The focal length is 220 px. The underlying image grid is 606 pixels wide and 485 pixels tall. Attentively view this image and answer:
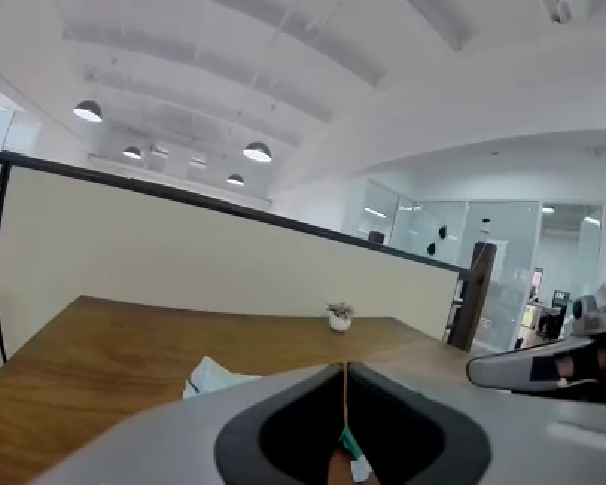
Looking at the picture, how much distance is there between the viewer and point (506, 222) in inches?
104.61

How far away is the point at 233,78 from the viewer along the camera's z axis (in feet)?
11.768

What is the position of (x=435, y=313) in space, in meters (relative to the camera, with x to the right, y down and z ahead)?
(0.668, 0.364, 0.979)

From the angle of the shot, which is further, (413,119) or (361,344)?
(413,119)

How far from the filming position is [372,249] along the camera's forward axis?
0.769 metres

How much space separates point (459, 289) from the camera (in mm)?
1303

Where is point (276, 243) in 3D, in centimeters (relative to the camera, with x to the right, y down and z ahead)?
(-7.4, 0.2, 62.0)

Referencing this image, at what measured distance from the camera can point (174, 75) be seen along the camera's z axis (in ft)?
11.525

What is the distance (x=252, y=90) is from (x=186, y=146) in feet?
8.256

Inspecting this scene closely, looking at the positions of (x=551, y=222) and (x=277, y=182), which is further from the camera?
(x=277, y=182)

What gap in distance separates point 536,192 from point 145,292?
4.329 metres

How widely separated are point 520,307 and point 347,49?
4.601 m

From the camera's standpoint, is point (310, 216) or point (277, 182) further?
point (277, 182)

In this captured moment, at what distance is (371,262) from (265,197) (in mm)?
5618

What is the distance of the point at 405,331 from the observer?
0.672 m

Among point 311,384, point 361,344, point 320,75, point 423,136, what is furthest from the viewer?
point 320,75

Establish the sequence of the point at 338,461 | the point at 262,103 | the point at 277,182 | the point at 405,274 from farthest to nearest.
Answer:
the point at 277,182, the point at 262,103, the point at 405,274, the point at 338,461

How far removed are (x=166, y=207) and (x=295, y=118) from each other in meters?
4.641

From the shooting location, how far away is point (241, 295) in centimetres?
58.6

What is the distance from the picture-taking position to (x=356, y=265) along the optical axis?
740 mm

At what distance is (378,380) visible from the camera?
0.265 ft

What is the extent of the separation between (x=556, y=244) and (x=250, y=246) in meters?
5.221

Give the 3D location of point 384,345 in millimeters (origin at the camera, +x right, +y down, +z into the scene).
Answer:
(213, 280, 536)
